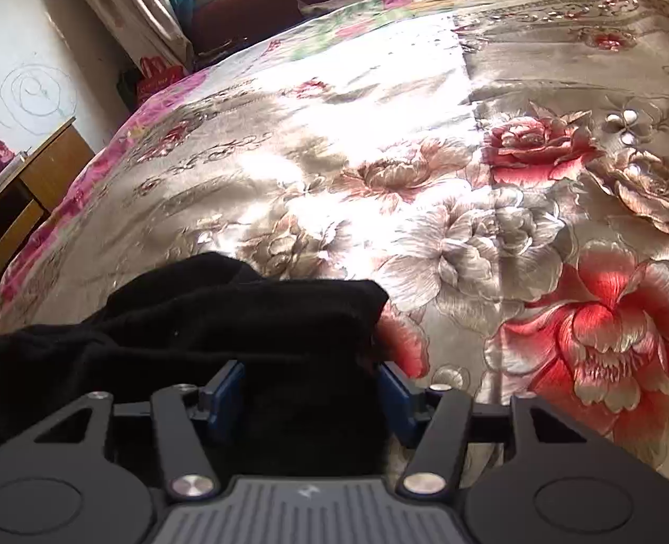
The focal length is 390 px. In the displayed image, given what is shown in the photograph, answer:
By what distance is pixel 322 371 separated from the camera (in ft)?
0.47

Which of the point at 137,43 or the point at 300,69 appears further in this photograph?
the point at 137,43

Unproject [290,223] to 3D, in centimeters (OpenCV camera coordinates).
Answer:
(-3.2, -3.6, 28.5)

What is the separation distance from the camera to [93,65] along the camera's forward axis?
1.76 metres

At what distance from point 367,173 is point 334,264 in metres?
0.10

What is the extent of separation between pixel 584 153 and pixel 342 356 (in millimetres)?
208

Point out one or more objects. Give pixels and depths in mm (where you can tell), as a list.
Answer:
- bed cover (525, 217): 199 mm
- pants (218, 329)

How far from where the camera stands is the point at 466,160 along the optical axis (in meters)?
0.26

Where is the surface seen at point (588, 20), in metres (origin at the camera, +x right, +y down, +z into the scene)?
(0.341, -0.330, 0.360)

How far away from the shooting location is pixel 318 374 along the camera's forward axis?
0.14 meters

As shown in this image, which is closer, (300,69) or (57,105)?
(300,69)

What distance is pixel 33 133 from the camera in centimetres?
142.9

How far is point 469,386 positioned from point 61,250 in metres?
0.58

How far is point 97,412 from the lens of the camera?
69 mm

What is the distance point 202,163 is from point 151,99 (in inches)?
34.40

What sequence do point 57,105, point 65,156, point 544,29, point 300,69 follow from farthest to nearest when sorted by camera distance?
point 57,105 → point 65,156 → point 300,69 → point 544,29

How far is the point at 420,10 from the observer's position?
0.61m

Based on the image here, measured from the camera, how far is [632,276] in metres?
0.14
